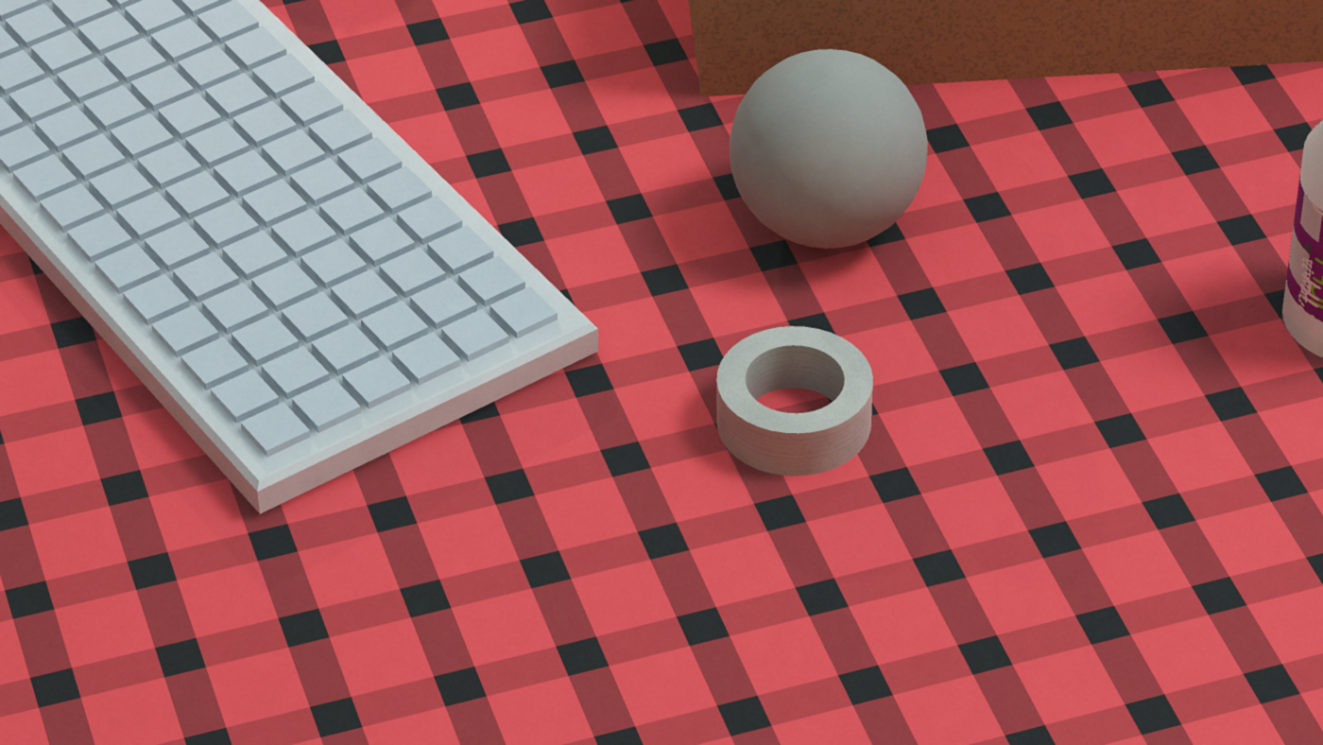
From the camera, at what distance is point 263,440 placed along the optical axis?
1269 mm

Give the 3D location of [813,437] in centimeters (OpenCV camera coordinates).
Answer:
(4.8, 2.1, 126.8)

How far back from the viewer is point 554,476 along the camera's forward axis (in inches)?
50.41

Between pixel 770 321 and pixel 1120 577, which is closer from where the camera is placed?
pixel 1120 577

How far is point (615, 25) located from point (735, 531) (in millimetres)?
261

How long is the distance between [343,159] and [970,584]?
10.93 inches

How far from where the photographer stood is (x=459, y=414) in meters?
1.297

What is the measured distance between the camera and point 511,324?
130.8cm

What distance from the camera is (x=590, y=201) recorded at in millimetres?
1378

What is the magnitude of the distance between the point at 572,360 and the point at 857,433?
0.101m

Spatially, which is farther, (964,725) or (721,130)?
(721,130)

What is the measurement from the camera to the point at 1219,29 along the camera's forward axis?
141.7cm

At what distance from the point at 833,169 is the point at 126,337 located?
23.8 cm

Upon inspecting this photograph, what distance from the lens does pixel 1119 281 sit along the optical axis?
1.346m

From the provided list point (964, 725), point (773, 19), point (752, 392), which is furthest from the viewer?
point (773, 19)

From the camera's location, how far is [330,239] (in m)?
1.341

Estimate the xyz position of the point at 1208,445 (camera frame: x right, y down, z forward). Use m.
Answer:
(0.176, 0.024, 1.288)
